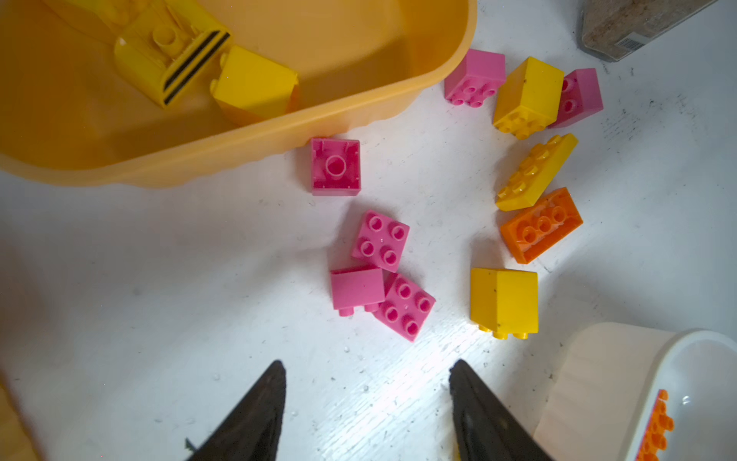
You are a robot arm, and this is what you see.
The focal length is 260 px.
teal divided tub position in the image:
not in this picture
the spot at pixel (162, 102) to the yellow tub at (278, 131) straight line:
9.4 cm
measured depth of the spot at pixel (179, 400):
16.2 cm
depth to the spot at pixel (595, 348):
19.4 cm
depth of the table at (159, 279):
16.4 cm
